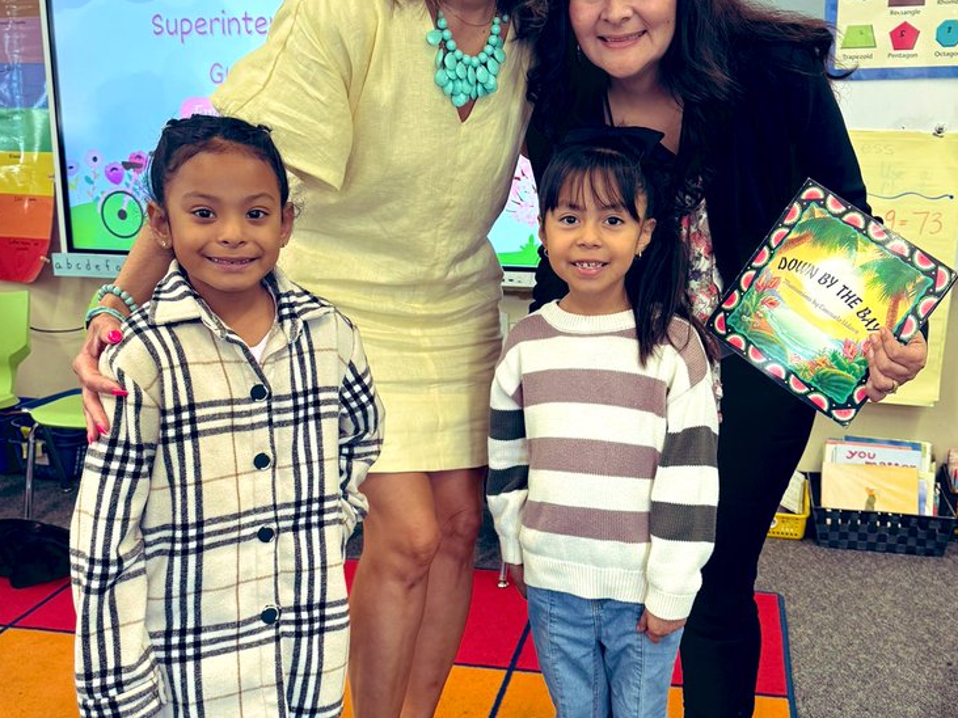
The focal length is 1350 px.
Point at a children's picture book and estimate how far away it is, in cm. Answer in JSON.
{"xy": [827, 298], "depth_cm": 163.7}
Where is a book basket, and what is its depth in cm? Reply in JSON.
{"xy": [882, 527], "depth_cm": 295.7}
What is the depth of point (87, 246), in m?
3.447
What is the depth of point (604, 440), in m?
1.604
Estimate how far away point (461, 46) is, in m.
1.664
